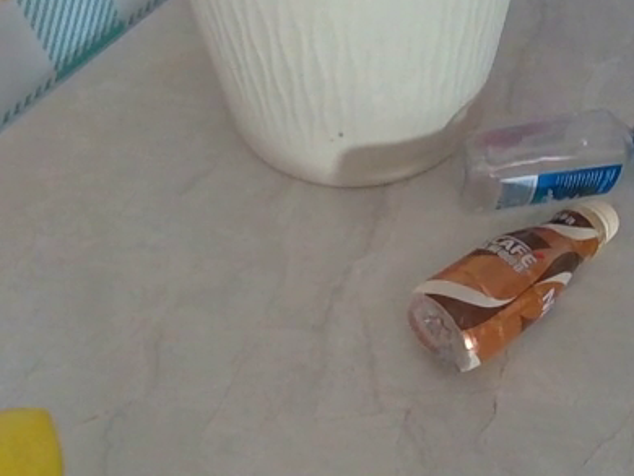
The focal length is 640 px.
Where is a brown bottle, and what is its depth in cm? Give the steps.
Position in the image: (508, 289)
Endpoints: (492, 238), (543, 314)
Span in pixels = sqrt((543 - 492)**2 + (314 - 238)**2) = 92 px
True span ~ 5.5 cm
Depth = focal length * true span / span in pixels = 640 * 5.5 / 92 = 38.3 cm
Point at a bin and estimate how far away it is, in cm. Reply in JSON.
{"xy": [345, 21], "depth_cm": 36.1}
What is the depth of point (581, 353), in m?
0.41
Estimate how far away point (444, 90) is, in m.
0.44
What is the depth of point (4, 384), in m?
0.42
